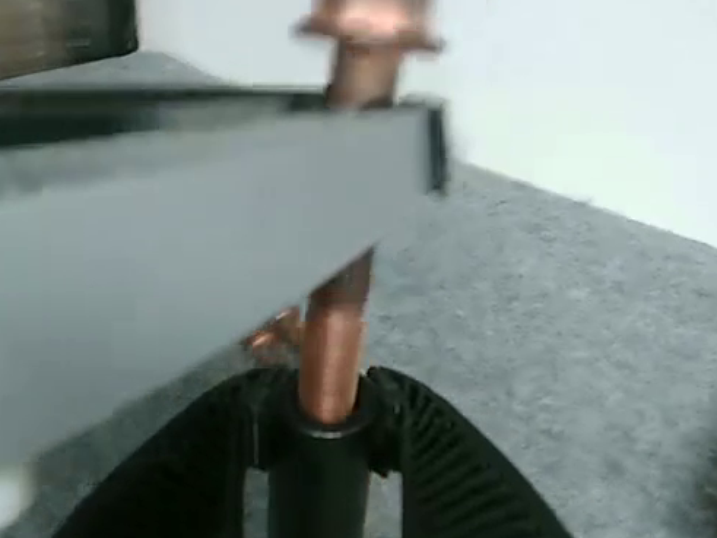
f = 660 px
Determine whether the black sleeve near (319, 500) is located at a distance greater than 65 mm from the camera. Yes.
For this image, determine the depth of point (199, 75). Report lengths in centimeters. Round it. 68 cm.
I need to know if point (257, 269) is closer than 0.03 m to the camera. No.
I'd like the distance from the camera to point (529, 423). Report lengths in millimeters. 284 mm.
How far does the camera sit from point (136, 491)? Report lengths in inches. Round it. 3 in.
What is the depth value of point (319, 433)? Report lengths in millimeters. 107 mm.
